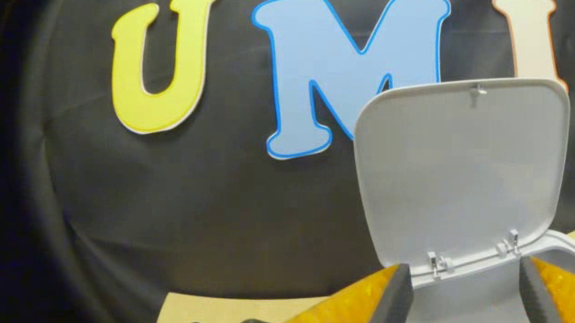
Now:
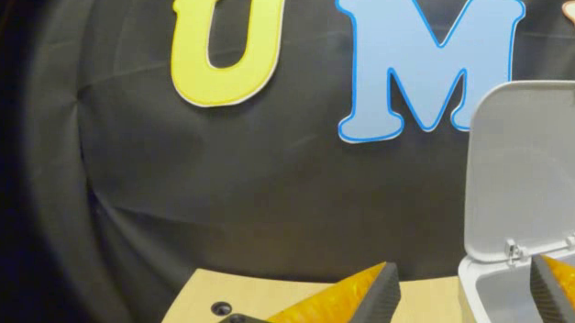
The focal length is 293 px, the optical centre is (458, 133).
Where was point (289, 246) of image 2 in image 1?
[243, 267]
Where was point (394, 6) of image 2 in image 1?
[311, 16]
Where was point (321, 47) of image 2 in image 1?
[245, 63]
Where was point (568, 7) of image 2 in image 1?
[498, 1]
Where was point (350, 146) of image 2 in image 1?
[282, 162]
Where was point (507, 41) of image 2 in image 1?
[432, 41]
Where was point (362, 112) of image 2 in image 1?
[288, 127]
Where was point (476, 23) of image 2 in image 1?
[398, 25]
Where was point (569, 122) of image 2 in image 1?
[473, 125]
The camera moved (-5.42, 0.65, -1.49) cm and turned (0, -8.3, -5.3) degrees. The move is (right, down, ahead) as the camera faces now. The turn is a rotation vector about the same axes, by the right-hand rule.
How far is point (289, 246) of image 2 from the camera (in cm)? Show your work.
Match in image 1: (243, 267)
Lens distortion: too large to triangulate
Depth ~ 52.9 cm
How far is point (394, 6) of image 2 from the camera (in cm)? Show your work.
Match in image 1: (311, 16)
Lens distortion: too large to triangulate
Depth ~ 51.7 cm
